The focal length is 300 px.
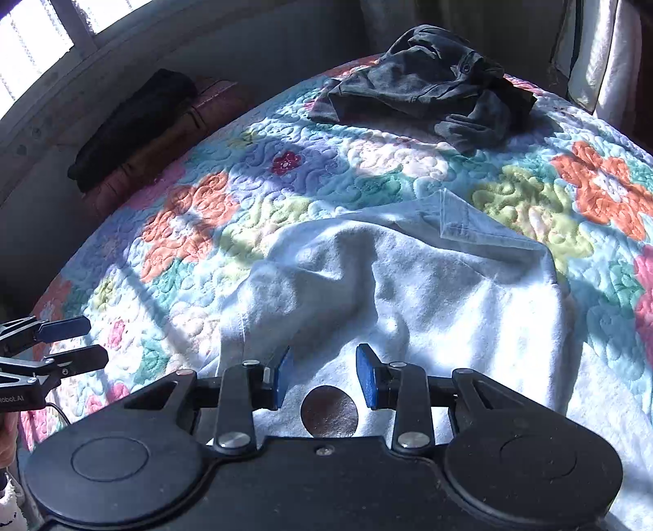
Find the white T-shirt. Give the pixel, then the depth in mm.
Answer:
(408, 286), 246 mm

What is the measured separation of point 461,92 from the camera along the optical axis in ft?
1.08

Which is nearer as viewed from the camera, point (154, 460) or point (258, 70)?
point (154, 460)

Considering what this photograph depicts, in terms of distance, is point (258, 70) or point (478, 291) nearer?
point (478, 291)

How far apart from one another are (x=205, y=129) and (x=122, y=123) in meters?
0.17

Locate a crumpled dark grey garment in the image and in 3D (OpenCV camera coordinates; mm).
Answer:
[429, 78], at (158, -304, 355)

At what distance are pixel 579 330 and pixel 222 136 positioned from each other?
1.916ft

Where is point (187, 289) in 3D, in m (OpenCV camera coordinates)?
(-0.154, 0.006, 0.324)

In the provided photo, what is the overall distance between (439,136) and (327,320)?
285 mm

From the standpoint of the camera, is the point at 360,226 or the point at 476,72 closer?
the point at 360,226

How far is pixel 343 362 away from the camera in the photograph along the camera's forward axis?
238 mm

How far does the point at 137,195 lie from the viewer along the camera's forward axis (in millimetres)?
463

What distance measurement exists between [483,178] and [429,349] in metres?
0.21

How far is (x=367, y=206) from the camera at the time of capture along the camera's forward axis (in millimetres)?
319

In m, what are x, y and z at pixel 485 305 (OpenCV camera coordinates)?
(0.135, 0.018, 0.227)

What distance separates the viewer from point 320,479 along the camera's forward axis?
0.05 meters

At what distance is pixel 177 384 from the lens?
0.270ft

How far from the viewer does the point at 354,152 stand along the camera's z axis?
37.6cm

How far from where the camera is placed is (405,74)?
359mm
